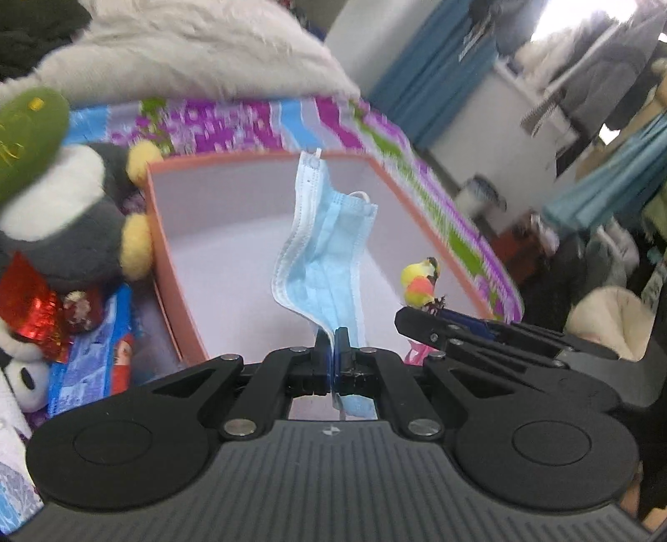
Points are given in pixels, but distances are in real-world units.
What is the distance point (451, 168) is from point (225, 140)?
2070mm

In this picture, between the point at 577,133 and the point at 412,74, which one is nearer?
the point at 577,133

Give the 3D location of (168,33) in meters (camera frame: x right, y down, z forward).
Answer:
(-0.340, -0.473, 0.446)

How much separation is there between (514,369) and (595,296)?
1414mm

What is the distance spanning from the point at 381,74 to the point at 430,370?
2414mm

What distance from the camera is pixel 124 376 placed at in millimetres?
169

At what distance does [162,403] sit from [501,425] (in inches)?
3.04

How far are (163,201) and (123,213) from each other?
0.047 meters

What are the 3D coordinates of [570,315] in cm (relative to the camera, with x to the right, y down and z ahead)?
(108.4, 24.0, 110.9)

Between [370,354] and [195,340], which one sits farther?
[195,340]

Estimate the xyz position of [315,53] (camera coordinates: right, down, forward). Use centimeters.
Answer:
(-5.5, -65.1, 81.6)

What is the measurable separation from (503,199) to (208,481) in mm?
2258

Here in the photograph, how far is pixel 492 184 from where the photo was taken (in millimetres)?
1958

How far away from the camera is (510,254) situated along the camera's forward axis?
57.84 inches

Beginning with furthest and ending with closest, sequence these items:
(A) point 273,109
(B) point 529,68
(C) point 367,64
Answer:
(C) point 367,64 > (B) point 529,68 > (A) point 273,109

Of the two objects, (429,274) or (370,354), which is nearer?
(370,354)

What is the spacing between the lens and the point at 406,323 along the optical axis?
0.204 metres

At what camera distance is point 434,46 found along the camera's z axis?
172.1 cm

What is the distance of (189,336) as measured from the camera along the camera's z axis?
0.648ft

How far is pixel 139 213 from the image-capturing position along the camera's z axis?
25.2 cm

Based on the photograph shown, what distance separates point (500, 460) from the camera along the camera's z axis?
44mm

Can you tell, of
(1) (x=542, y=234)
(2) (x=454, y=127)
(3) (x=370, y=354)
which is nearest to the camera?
(3) (x=370, y=354)

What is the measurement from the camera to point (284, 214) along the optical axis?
0.429 m
